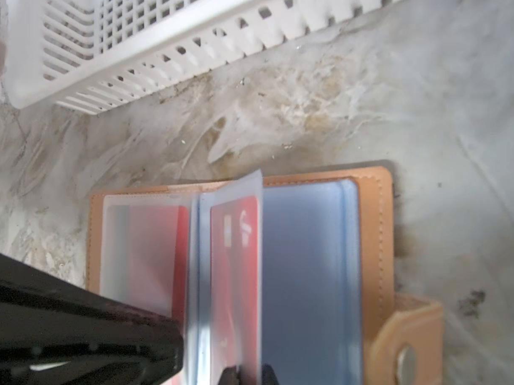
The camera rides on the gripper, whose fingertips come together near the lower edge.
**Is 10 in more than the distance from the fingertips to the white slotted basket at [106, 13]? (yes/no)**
yes

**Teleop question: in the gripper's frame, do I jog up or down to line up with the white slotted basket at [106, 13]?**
up

